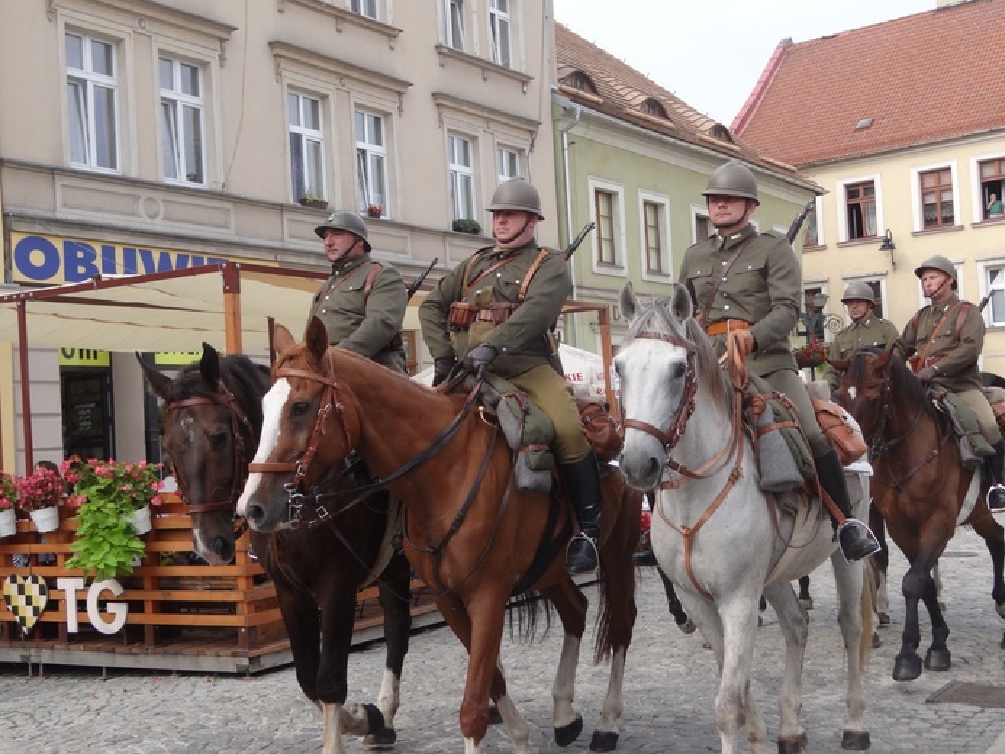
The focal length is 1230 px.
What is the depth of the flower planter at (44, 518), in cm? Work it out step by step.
Endpoints: (31, 520), (59, 514)
Real size ≈ 21.7 cm
Size in the image = √((59 − 31)² + (520 − 514)²) = 29 px
Depth = focal length × real size ÷ size in the image = 1230 × 21.7 ÷ 29 = 920.4 cm
